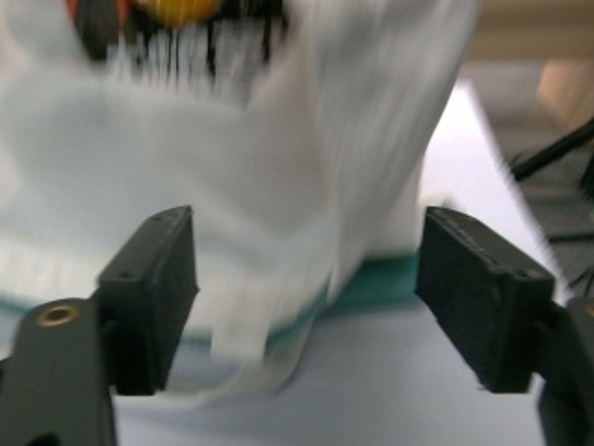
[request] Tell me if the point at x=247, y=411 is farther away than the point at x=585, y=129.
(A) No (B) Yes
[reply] (A)
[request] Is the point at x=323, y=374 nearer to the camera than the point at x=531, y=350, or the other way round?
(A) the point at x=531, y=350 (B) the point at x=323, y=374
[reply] (A)
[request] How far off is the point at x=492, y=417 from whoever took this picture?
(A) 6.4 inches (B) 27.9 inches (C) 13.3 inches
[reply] (A)
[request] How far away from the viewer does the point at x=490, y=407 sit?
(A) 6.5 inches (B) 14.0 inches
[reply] (A)
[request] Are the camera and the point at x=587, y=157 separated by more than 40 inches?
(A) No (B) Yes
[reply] (B)
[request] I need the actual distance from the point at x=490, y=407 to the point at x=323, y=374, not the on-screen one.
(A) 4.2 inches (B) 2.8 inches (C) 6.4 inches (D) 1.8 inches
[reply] (B)
